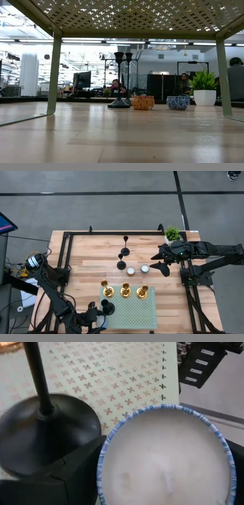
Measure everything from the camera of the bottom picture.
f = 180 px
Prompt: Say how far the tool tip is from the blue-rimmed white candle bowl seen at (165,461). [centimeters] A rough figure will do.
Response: 2

